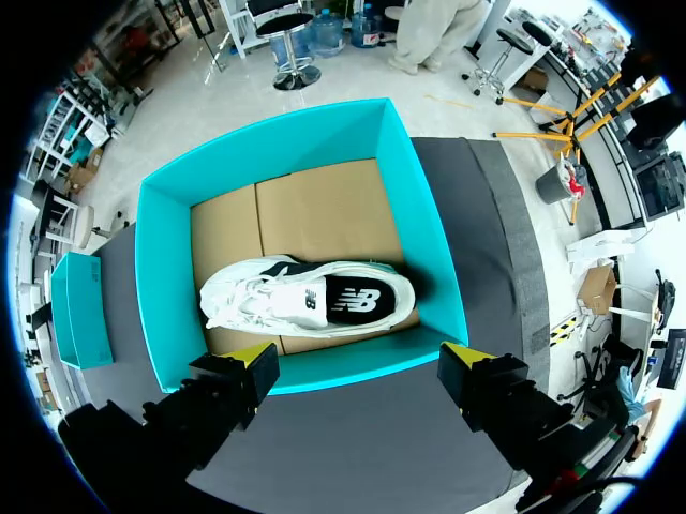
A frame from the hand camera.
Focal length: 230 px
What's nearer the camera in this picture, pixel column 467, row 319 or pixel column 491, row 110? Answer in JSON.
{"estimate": "pixel column 467, row 319"}

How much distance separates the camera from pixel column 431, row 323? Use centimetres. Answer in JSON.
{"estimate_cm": 27.5}

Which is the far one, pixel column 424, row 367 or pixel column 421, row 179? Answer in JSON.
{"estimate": "pixel column 424, row 367"}

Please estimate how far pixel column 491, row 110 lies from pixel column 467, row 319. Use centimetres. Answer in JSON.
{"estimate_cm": 192.9}

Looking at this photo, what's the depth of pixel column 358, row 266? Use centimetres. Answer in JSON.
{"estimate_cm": 24.3}

